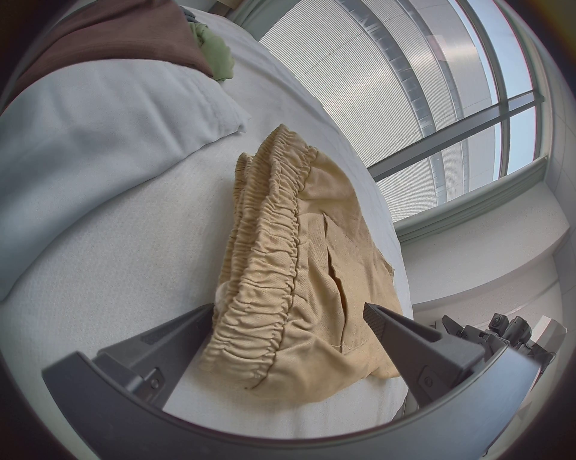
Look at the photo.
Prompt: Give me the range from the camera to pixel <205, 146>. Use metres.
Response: 0.110 meters

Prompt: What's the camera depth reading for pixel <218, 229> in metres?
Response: 0.101 meters

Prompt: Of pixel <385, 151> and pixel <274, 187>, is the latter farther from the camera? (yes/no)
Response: No

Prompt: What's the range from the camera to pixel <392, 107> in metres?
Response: 0.807 meters

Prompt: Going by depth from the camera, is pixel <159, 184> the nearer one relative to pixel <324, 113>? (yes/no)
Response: Yes

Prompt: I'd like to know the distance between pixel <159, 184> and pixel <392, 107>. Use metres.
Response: 1.405 meters

